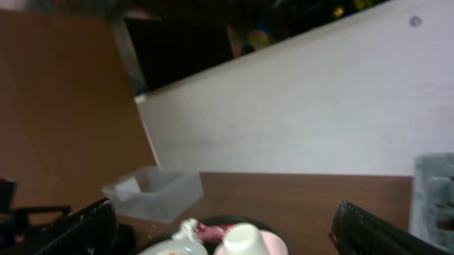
In image coordinates, is the end effector's position right of the pink bowl at column 277, row 243? Answer in JSON.
Answer: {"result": false}
is the small white cup sitting to the right of the fingers? Answer in JSON.
Answer: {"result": true}
In the camera frame, which vertical direction should the end effector take to move away from the small white cup: up or down? Answer in JSON.
Answer: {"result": "up"}
Up or down: which image direction moves the gripper toward the pink bowl at column 277, row 243? Answer in JSON.
Answer: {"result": "down"}
